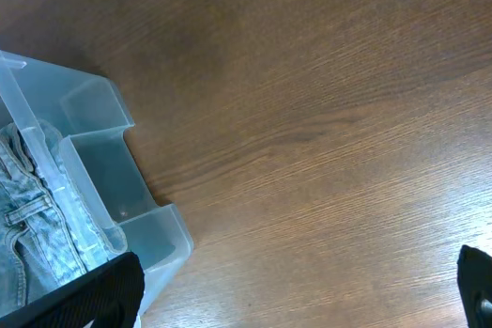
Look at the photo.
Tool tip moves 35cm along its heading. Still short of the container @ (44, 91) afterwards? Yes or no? no
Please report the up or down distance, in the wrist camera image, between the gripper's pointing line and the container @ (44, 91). up by 0.4cm
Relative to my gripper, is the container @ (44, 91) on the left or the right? left
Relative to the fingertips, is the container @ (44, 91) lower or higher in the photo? higher
